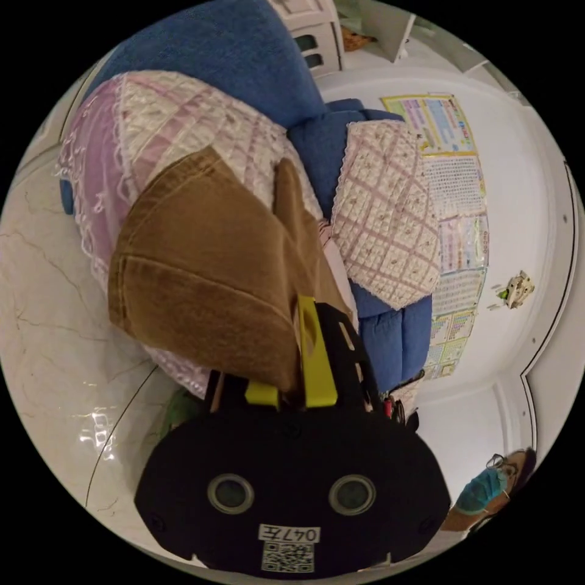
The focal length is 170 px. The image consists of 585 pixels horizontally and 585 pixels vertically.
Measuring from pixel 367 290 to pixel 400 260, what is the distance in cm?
32.1

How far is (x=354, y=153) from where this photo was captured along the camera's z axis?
71.3cm

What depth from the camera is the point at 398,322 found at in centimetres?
138.6

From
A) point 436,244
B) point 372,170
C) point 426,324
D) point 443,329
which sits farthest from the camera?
point 443,329

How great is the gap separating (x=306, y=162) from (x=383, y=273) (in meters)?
0.88

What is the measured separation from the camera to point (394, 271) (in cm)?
108.4

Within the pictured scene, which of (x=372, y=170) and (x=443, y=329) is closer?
(x=372, y=170)

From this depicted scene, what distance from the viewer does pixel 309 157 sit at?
77.9 cm

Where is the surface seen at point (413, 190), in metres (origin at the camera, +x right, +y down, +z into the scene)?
(0.767, -0.704, 0.827)

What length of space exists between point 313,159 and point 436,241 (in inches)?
41.18

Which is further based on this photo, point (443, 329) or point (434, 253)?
point (443, 329)

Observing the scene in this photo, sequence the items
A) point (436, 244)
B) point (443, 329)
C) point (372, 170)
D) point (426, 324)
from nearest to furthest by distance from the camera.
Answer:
point (372, 170), point (436, 244), point (426, 324), point (443, 329)

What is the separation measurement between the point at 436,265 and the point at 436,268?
30 millimetres

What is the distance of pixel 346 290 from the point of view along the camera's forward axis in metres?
1.10

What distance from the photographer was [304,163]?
811 millimetres

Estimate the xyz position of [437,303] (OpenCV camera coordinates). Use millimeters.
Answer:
(1876, 83, 1809)

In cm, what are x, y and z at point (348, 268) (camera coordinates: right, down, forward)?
(35.7, -20.1, 112.5)

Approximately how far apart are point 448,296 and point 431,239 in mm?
1333

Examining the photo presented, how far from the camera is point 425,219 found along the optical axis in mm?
911

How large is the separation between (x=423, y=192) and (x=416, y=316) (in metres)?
1.06

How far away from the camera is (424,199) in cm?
85.4

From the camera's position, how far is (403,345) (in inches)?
59.37

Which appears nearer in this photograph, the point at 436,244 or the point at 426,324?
the point at 436,244
